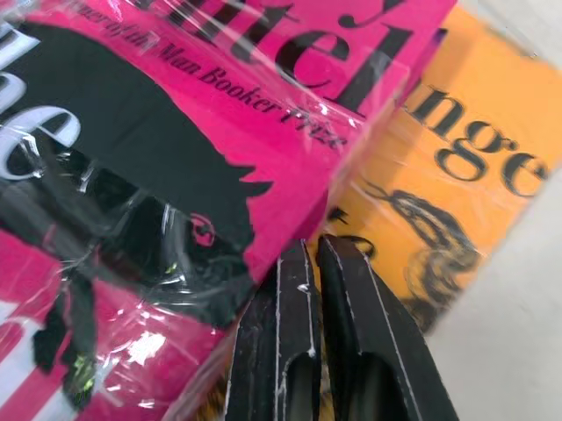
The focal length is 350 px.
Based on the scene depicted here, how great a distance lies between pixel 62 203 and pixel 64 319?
1.11 inches

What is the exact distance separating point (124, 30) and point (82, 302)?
0.081m

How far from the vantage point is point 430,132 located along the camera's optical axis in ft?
0.418

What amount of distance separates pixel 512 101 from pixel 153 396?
155 mm

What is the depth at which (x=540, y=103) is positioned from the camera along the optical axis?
0.131 m

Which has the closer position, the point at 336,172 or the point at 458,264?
the point at 336,172

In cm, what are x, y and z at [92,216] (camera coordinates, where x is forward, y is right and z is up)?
(8.4, -4.5, -0.1)

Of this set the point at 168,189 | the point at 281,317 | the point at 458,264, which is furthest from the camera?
the point at 458,264

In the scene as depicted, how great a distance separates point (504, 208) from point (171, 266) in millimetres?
113

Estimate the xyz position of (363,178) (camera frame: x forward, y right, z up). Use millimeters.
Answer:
(122, 31, 11)

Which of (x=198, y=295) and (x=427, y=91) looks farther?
(x=427, y=91)

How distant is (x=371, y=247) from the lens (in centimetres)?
11.5

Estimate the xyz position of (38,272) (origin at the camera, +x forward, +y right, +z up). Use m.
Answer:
(0.080, -0.056, -0.015)

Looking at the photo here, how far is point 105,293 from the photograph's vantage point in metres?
0.079

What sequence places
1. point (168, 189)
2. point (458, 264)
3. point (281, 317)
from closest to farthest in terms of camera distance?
1. point (281, 317)
2. point (168, 189)
3. point (458, 264)

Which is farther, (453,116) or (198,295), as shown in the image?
(453,116)

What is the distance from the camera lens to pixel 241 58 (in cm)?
10.3

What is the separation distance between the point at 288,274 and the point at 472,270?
0.243ft

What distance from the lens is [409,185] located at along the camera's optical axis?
12.2 centimetres

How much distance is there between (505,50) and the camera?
138 millimetres

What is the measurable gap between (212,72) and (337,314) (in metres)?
0.076

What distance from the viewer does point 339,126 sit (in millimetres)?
94

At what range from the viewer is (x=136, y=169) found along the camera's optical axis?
8.8cm
